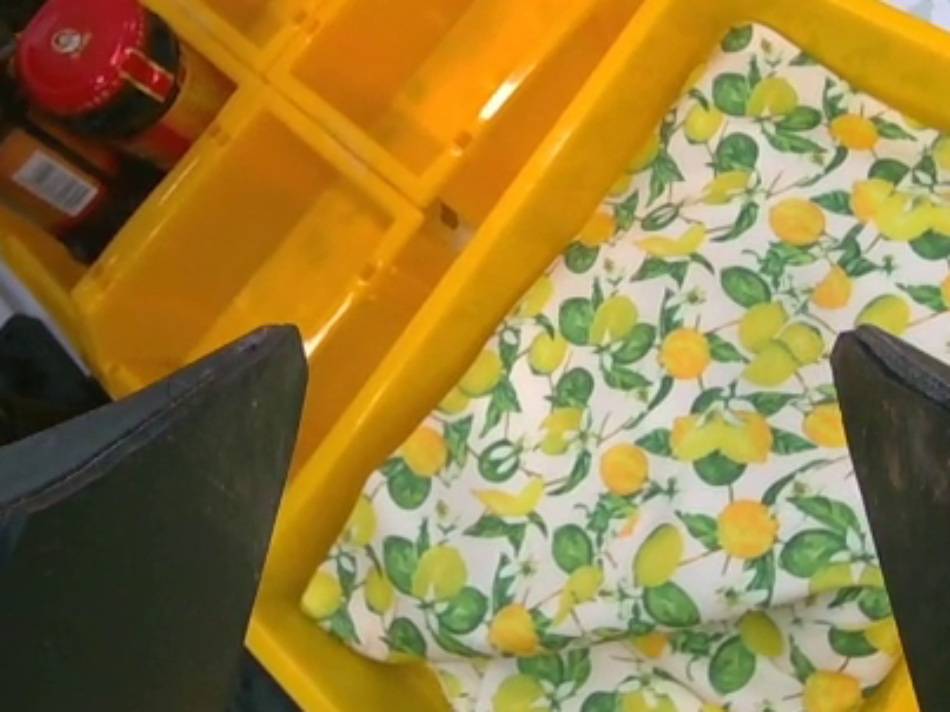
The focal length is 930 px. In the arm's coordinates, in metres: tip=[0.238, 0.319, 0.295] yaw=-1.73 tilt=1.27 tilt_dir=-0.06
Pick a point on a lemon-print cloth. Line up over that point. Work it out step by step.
Lemon-print cloth: at (743, 437)
Going straight down, the gripper lands at: (754, 493)
Gap right in the picture ≈ -0.003 m
Gap up in the picture ≈ 0.022 m
Picture right, in the arm's axes = (cos(yaw), sin(yaw)) = (cos(-1.73), sin(-1.73)) = (-0.159, -0.987)
Picture up, in the arm's axes = (-sin(yaw), cos(yaw)) = (0.987, -0.159)
Move = gap right × picture right + gap up × picture up = -0.003 × (-0.159, -0.987) + 0.022 × (0.987, -0.159) = (0.022, -0.001) m
Goal = tip + move = (0.238, 0.319) + (0.022, -0.001) = (0.260, 0.318) m
Distance to move = √(0.022² + (-0.001)²) = 0.022 m
Lined up before the move (within 0.02 m)? 0.022 ≥ 0.02, so no
